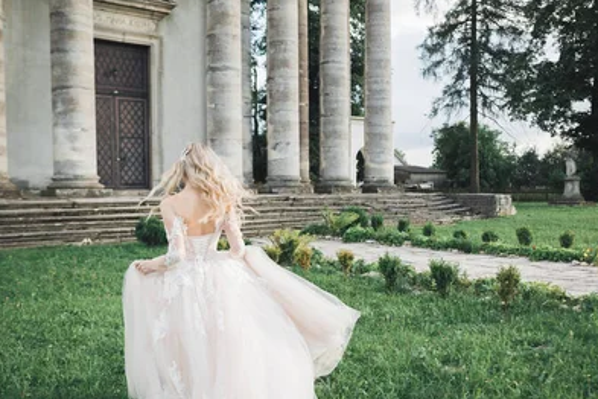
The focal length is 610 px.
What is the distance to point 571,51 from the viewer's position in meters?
37.6

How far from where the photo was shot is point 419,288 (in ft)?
29.4

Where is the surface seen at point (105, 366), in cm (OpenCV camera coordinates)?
(-175, 151, 559)

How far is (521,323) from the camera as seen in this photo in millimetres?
6527

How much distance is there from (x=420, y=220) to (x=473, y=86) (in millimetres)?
15435

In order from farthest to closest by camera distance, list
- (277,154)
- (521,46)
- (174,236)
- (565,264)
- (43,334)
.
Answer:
1. (521,46)
2. (277,154)
3. (565,264)
4. (43,334)
5. (174,236)

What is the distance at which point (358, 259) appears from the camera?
1176 cm

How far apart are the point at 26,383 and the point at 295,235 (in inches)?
258

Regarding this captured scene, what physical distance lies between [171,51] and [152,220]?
9.99m

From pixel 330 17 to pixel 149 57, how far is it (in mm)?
6900

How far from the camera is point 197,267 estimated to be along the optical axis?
407 cm

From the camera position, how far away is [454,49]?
36.3 meters

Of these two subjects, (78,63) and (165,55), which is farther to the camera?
(165,55)

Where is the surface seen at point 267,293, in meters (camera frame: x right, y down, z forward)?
(-0.22, 0.66, 4.28)

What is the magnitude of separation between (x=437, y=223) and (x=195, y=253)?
64.2 ft

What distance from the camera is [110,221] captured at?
16.3 metres

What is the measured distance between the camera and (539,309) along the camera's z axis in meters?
7.26

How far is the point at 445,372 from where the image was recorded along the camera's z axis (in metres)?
4.97

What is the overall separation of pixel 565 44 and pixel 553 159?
1447 centimetres

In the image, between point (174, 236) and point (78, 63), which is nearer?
point (174, 236)

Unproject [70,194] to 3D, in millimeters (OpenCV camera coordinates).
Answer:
(-6120, -126, 16901)

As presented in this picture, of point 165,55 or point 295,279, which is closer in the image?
point 295,279

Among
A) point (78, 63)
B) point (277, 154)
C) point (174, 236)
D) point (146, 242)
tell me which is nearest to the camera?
point (174, 236)
